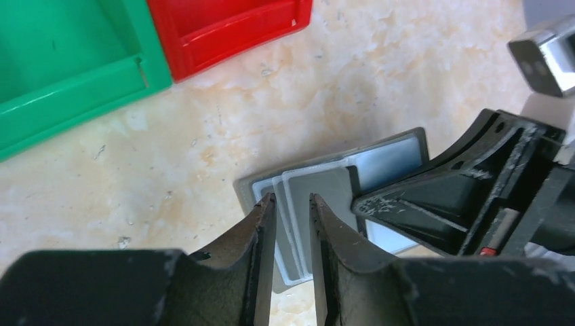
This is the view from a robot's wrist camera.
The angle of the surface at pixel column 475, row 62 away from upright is 90 degrees.
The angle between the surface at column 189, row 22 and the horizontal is 11 degrees.
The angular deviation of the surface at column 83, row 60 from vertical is 87 degrees.
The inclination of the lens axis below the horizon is 65 degrees.
